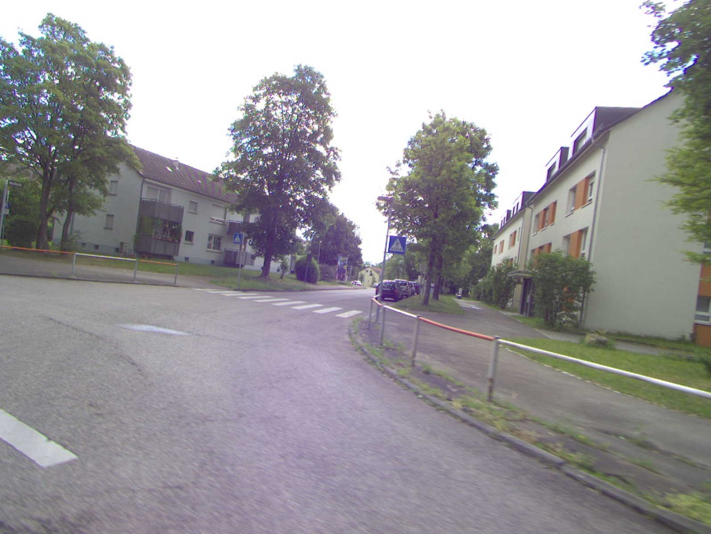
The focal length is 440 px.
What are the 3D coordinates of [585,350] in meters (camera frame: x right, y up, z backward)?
(6.71, -2.38, -13.23)

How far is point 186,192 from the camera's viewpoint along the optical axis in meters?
36.8

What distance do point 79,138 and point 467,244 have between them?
24.5 metres

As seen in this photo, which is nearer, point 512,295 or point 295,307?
point 295,307

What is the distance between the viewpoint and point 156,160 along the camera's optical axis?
38.3 m

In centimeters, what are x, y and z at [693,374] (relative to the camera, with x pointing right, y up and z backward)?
(846, -260, -1148)

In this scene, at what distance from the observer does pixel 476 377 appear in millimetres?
7836

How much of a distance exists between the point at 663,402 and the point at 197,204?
36.7 metres

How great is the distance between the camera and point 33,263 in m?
21.7

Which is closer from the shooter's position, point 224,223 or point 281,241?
point 281,241

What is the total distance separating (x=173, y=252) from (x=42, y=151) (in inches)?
526

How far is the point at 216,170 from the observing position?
34.1m

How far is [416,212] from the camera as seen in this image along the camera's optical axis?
23.7m

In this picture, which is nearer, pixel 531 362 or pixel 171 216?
pixel 531 362

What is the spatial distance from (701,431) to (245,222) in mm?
33821

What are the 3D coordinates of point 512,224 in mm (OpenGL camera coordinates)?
(17065, 4393, -49313)

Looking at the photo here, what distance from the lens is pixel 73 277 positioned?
17510 mm

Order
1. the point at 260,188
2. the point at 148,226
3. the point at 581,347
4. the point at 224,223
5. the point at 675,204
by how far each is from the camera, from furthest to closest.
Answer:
1. the point at 224,223
2. the point at 260,188
3. the point at 148,226
4. the point at 581,347
5. the point at 675,204

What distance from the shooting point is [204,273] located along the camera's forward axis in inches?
1217

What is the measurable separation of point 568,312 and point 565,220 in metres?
8.48

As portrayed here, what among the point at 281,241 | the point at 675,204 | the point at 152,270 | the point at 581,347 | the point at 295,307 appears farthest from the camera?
the point at 281,241

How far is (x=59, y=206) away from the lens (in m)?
27.4

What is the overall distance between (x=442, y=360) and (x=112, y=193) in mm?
33900
